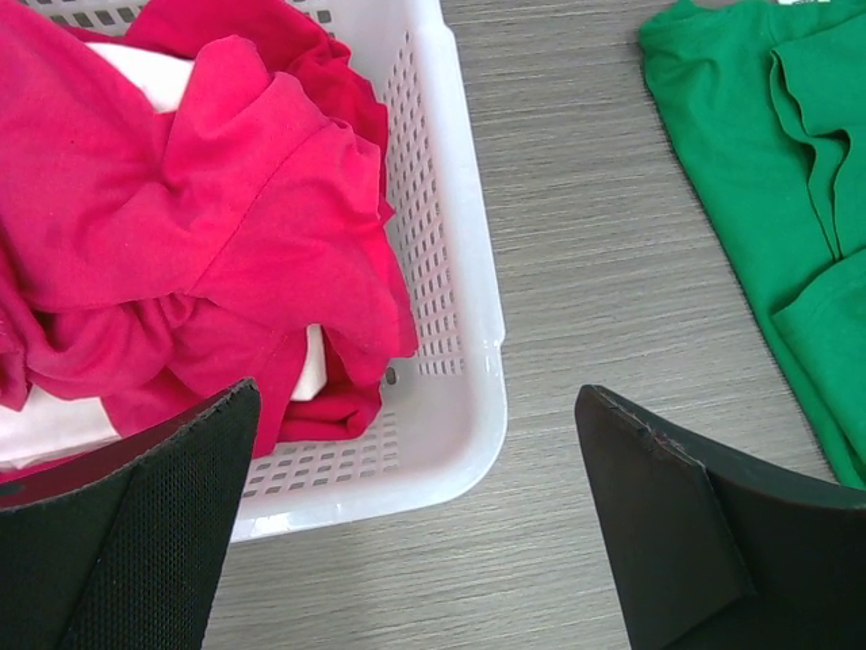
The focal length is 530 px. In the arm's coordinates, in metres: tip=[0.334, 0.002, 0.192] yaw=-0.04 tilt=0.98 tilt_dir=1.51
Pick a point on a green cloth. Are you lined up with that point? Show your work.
Green cloth: at (755, 81)
Going straight down, the gripper lands at: (417, 388)
Offset right in the image: about 0.216 m
Offset up in the image: about 0.194 m
Image right, in the arm's axes = (cos(yaw), sin(yaw)) = (cos(-0.04), sin(-0.04)) = (0.999, -0.040)
Image up, in the arm's axes = (-sin(yaw), cos(yaw)) = (0.040, 0.999)
Move = offset right * image right + offset up * image up = 0.216 * (0.999, -0.040) + 0.194 * (0.040, 0.999) = (0.224, 0.185) m
Goal = tip + move = (0.334, 0.002) + (0.224, 0.185) = (0.558, 0.187) m
Length of the move = sqrt(0.224^2 + 0.185^2) = 0.291 m
Lined up (within 0.02 m)? 0.291 >= 0.02, so no
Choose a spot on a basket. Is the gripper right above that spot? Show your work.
Basket: at (435, 440)
Going straight down, the gripper lands at: (417, 388)
Offset right in the image: about 0.008 m
Offset up in the image: about -0.023 m
Image right, in the arm's axes = (cos(yaw), sin(yaw)) = (cos(-0.04), sin(-0.04)) = (0.999, -0.040)
Image up, in the arm's axes = (-sin(yaw), cos(yaw)) = (0.040, 0.999)
Move = offset right * image right + offset up * image up = 0.008 * (0.999, -0.040) + (-0.023) * (0.040, 0.999) = (0.007, -0.023) m
Goal = tip + move = (0.334, 0.002) + (0.007, -0.023) = (0.341, -0.021) m
Length of the move = sqrt(0.007^2 + (-0.023)^2) = 0.024 m
Lined up (within 0.02 m)? 0.024 >= 0.02, so no
